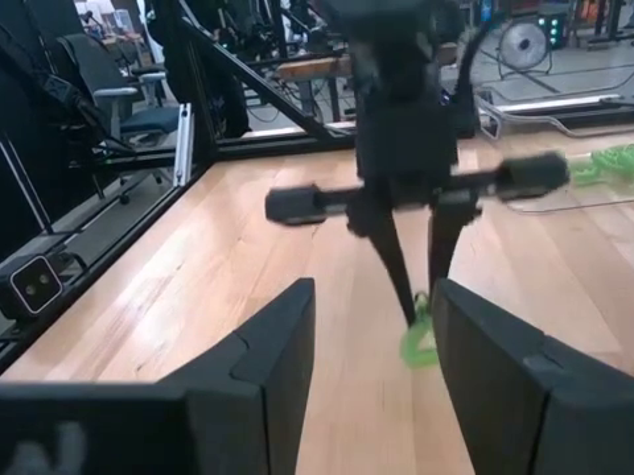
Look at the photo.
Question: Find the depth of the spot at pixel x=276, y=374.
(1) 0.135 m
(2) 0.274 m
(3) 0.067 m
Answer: 3

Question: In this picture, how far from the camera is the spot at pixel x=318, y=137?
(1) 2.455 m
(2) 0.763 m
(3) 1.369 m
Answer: 2

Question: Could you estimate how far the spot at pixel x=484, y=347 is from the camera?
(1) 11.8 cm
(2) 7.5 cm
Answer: 2

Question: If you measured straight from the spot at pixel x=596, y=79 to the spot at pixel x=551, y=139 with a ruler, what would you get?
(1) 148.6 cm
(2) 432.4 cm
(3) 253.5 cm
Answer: 2

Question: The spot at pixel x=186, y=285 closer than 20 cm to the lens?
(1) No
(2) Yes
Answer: 1

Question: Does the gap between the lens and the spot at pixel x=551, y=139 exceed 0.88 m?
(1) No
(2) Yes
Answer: 1

